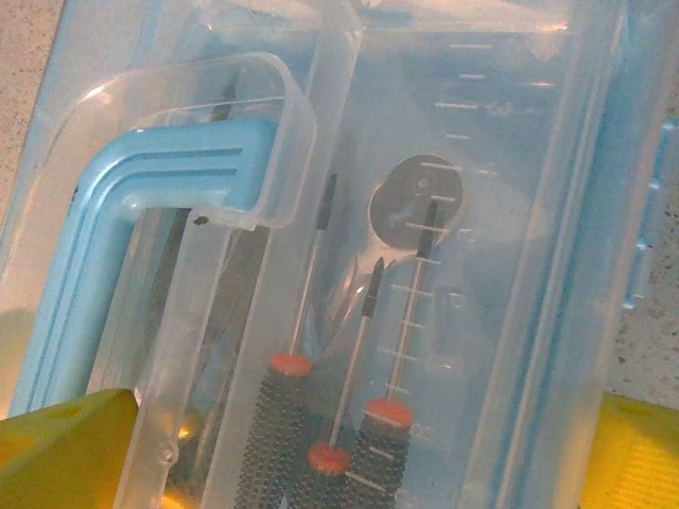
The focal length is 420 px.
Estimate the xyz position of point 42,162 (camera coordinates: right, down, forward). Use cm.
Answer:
(-20.9, -6.7, 28.8)

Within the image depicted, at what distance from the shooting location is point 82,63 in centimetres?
29.3

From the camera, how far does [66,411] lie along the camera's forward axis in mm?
80

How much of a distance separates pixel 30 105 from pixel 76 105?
64mm

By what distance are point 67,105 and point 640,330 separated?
1.186 feet

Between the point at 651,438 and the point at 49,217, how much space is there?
13.09 inches

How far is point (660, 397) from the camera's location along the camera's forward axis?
151 mm

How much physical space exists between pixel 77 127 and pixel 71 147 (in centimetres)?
1.4

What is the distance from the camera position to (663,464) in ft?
0.217

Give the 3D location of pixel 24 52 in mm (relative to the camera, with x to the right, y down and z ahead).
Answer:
(-245, -160, 318)

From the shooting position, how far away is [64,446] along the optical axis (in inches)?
2.85

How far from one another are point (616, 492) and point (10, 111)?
1.371ft

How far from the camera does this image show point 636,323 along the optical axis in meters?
0.156

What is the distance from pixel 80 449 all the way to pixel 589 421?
0.100 metres

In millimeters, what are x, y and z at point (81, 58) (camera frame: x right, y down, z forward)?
(-186, -143, 294)

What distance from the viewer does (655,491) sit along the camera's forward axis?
6.8cm

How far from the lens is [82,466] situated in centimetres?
7.8

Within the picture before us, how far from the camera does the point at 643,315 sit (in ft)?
0.508
